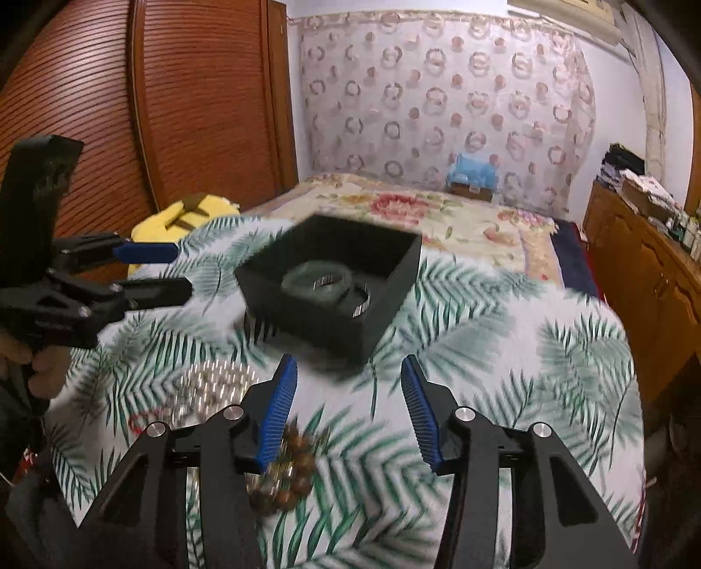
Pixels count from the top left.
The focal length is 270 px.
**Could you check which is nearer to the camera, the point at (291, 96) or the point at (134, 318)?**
point at (134, 318)

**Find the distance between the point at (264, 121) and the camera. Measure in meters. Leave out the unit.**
1.093

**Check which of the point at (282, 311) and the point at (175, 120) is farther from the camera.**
point at (175, 120)

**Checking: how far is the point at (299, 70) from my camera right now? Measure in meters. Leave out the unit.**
1.658

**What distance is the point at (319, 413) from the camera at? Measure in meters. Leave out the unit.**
0.177

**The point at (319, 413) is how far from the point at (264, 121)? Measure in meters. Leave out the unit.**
1.379

